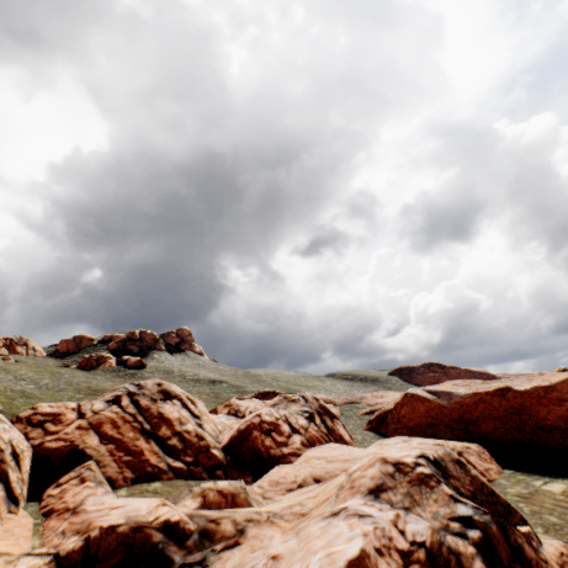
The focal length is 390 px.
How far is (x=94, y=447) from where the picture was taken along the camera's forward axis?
30197mm

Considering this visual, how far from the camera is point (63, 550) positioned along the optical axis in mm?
18943

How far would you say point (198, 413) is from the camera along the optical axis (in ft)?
124

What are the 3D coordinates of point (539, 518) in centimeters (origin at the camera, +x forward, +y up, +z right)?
(2780, -1630, 1781)

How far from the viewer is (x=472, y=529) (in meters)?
15.1

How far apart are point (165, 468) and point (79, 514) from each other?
28.0 feet

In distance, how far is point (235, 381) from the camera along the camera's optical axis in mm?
78447

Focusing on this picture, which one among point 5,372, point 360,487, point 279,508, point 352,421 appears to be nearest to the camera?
point 360,487

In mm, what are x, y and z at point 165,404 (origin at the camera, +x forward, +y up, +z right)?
(36052, -10790, -10486)

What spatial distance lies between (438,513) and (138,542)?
13.1 meters

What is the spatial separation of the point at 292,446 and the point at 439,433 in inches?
882

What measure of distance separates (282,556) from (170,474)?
58.5ft

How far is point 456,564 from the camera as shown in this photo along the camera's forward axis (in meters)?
13.7

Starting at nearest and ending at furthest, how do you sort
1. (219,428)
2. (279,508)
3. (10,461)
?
(279,508), (10,461), (219,428)

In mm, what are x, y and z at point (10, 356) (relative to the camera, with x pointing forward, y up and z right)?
(68865, -12355, -46327)

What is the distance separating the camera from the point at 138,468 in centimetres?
3043

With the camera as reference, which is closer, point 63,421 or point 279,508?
point 279,508

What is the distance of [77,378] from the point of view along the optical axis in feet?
218

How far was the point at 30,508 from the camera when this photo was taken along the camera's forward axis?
2522 centimetres

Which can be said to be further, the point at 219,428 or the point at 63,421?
the point at 219,428

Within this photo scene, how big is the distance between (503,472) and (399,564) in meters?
31.0

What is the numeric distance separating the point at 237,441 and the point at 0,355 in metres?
56.5

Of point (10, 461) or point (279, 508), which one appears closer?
point (279, 508)
